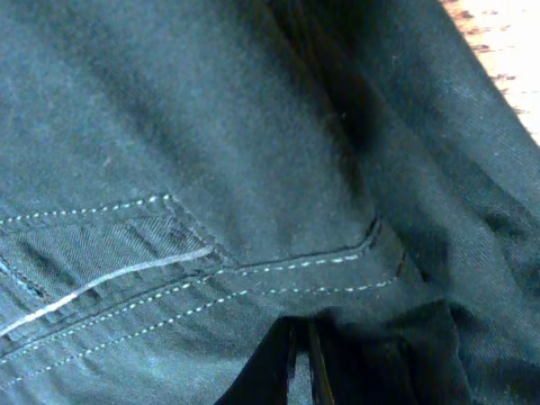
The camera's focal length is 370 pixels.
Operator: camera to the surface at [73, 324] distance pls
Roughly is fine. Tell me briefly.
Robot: In camera coordinates, the surface at [73, 324] has a depth of 12 cm.
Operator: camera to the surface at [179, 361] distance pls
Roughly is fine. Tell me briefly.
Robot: In camera coordinates, the surface at [179, 361] has a depth of 11 cm.
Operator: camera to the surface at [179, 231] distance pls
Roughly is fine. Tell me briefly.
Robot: In camera coordinates, the surface at [179, 231] has a depth of 9 cm.
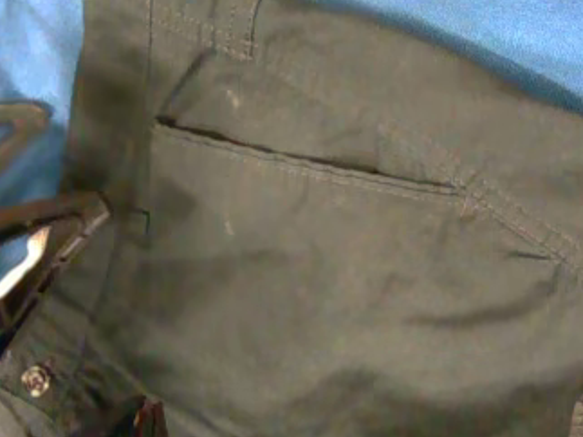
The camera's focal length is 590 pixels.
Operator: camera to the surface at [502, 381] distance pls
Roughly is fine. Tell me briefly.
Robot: In camera coordinates, the surface at [502, 381] has a depth of 23 cm.
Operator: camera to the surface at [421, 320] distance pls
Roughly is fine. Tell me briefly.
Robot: In camera coordinates, the surface at [421, 320] has a depth of 24 cm.
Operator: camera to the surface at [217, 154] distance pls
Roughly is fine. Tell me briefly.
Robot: In camera coordinates, the surface at [217, 154] has a depth of 27 cm.
